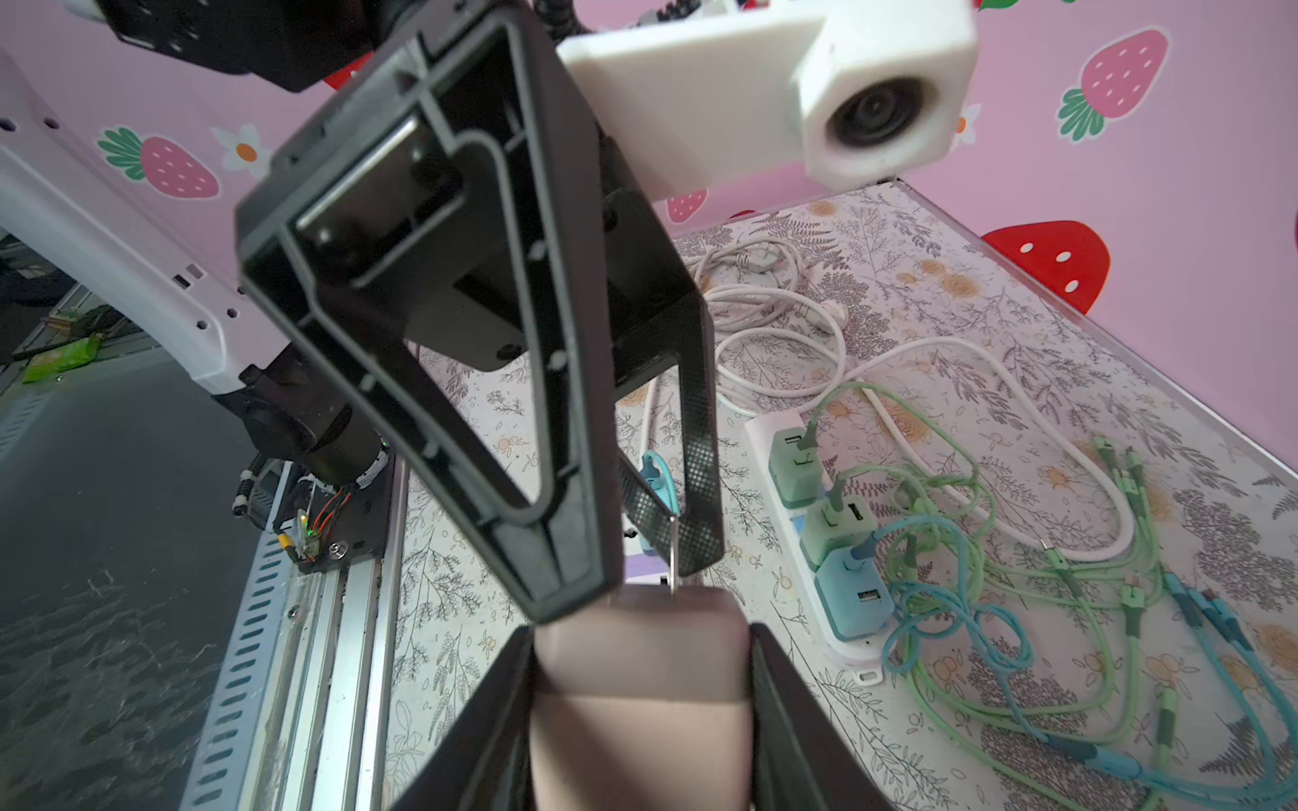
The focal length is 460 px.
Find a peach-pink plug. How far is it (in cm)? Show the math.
Position in the image: (635, 702)
Edge pixels: (535, 697), (748, 697)
Size in pixels = 748 - 535 = 213 px
True size ≈ 3.9 cm
Depth = focal length × true size / size in pixels = 460 × 3.9 / 213 = 8.4 cm
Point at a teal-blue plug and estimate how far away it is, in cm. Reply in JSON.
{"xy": [852, 592], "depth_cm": 27.1}
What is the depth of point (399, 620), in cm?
36.7
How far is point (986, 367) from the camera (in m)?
0.459
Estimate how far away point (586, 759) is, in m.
0.082
